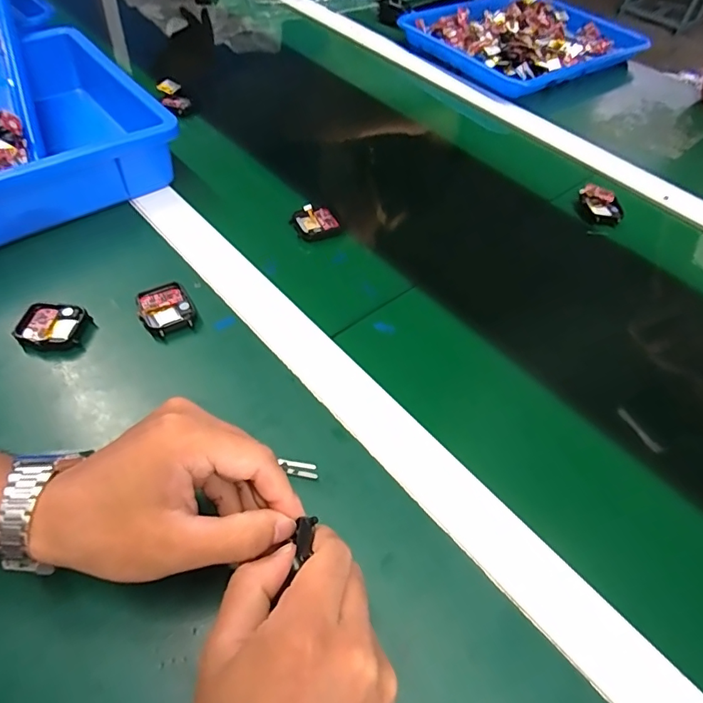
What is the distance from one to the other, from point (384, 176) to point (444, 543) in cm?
118.6

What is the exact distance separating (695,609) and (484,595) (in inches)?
6.62

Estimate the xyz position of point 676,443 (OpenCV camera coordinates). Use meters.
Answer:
(0.582, 0.166, 0.889)

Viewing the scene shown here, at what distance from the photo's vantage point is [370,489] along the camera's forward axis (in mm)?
306

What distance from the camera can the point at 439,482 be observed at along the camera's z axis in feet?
1.01

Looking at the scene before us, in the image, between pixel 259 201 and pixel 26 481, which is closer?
pixel 26 481

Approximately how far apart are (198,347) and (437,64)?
55.3cm

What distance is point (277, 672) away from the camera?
0.561 feet

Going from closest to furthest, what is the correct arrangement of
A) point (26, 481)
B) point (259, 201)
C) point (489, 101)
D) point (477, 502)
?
point (26, 481), point (477, 502), point (259, 201), point (489, 101)

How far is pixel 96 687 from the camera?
233 mm

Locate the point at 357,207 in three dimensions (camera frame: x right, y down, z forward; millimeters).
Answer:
(16, -391, 1342)

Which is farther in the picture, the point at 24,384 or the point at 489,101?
the point at 489,101

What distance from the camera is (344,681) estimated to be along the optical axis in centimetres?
17.5

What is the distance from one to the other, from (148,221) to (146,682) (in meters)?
0.36

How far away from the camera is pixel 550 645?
0.26 m

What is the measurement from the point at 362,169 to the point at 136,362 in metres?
1.09

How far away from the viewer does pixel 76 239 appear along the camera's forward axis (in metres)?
0.42

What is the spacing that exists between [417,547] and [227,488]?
0.383 feet

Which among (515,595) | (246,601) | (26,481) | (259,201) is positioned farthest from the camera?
(259,201)

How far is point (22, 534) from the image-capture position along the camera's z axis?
0.21m

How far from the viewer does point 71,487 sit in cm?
21.6

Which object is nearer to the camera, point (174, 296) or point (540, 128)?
point (174, 296)

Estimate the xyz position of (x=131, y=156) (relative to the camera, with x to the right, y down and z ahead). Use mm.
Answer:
(-186, -164, 414)
